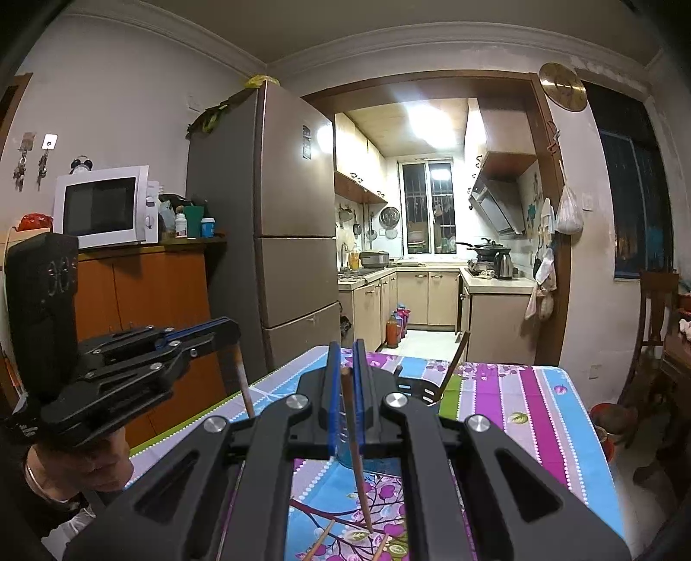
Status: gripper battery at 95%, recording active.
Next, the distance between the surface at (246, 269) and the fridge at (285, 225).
0.239 meters

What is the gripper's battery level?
The gripper's battery is at 95%.

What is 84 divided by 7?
84 divided by 7 is 12.

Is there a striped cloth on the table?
Yes, there is.

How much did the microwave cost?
I can't tell the microwave's price from the photo.

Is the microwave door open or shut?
Shut

